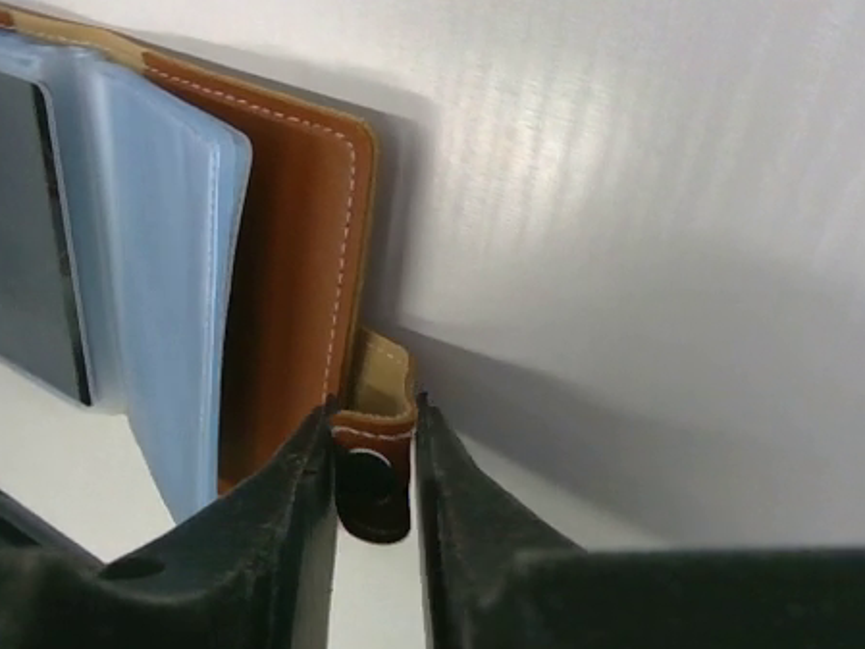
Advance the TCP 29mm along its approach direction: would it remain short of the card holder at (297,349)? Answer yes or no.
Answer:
no
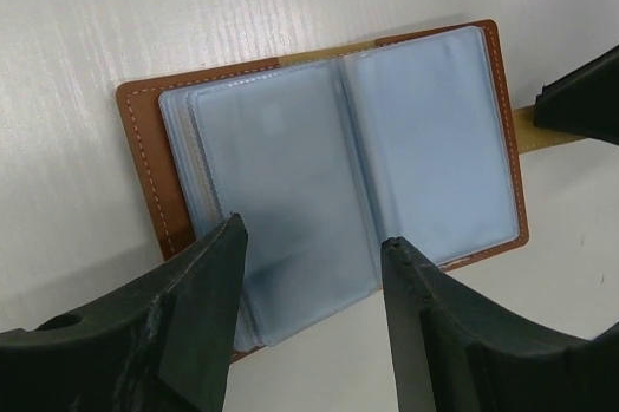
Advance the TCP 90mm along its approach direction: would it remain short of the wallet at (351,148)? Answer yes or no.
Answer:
no
